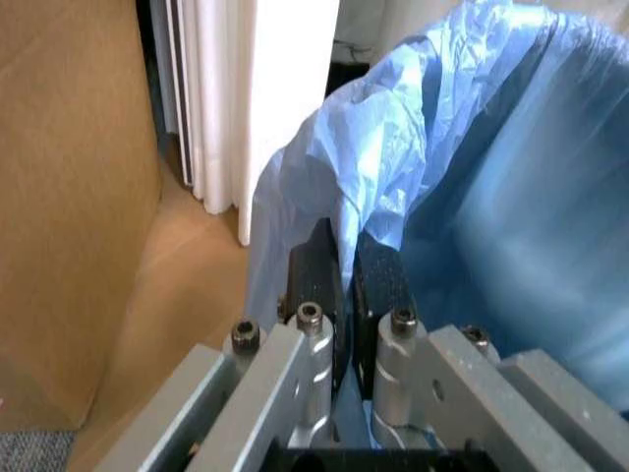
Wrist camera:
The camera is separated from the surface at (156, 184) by 52.3 cm.
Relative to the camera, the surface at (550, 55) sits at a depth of 14.6 cm.
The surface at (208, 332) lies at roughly 47.3 cm from the camera.
